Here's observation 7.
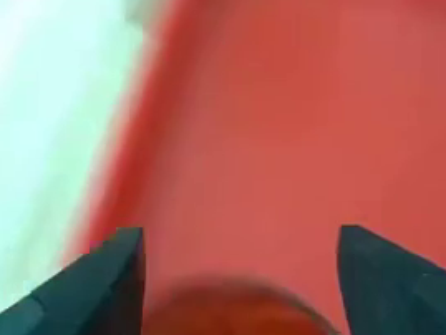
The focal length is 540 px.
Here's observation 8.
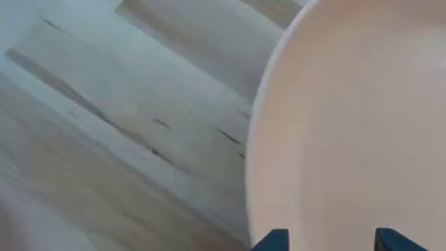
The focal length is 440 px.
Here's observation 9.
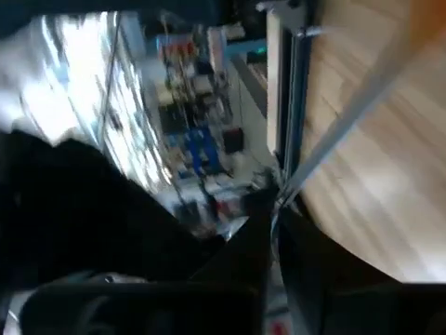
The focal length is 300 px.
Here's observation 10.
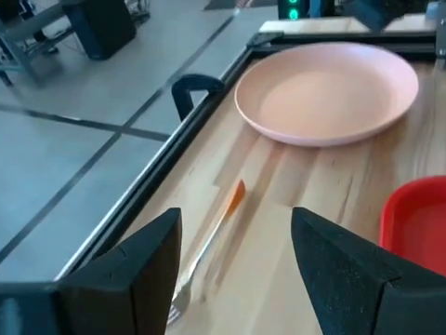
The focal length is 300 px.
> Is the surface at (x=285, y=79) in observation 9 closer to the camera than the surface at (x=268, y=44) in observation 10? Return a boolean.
True
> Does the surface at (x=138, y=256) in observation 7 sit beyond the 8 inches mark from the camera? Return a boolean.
False
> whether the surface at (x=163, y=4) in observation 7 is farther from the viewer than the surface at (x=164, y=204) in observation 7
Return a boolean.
True
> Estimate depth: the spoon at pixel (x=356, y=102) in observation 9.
12.7 inches.
